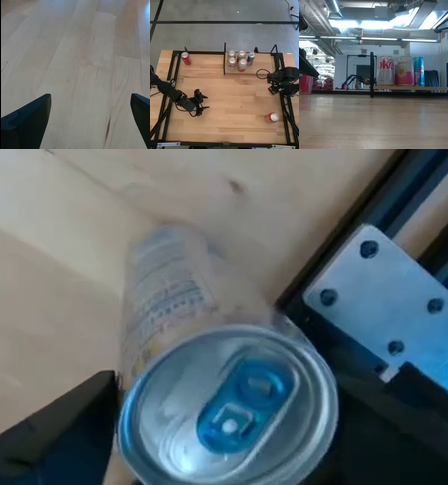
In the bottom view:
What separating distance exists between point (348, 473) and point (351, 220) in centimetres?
14.1

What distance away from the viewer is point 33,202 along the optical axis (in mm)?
189

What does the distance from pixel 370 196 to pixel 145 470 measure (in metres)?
0.178

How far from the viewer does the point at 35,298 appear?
20.5 centimetres

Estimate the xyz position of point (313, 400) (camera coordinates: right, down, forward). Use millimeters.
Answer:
(18, 17, 83)

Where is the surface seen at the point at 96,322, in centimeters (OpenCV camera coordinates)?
(-7.2, 0.3, 21.5)

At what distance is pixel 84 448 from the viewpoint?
74mm

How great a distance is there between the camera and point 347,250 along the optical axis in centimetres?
19.2

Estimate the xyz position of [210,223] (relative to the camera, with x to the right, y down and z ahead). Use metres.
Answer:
(-0.007, -0.049, 0.206)

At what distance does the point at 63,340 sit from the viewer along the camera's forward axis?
0.708ft

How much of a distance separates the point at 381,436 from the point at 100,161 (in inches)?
6.74

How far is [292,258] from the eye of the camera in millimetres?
219

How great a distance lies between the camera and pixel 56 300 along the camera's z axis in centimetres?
20.8

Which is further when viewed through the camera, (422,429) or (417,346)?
(417,346)

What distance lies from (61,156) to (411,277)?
0.598ft

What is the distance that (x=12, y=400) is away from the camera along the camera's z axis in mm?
224

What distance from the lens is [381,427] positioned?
0.086 metres

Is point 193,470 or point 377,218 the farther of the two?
point 377,218

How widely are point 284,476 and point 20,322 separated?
0.179m

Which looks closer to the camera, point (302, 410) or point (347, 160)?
point (302, 410)

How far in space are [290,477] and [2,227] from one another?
18.3 cm
